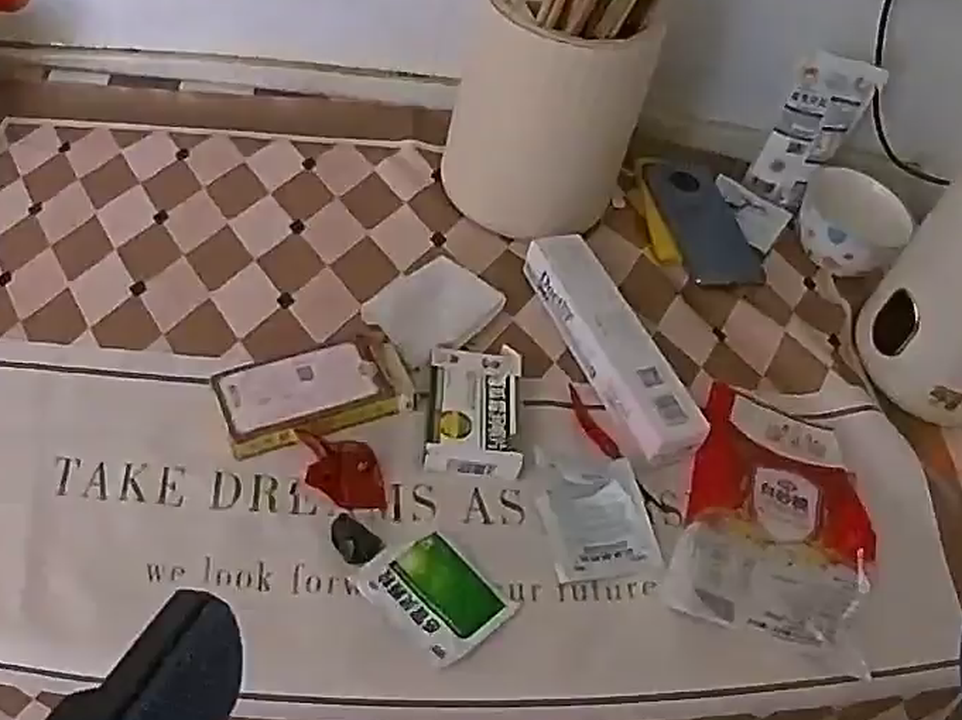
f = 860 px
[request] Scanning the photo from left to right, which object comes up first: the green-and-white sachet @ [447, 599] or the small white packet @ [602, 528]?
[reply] The green-and-white sachet
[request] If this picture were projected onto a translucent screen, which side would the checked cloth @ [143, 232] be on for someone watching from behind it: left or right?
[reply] Right
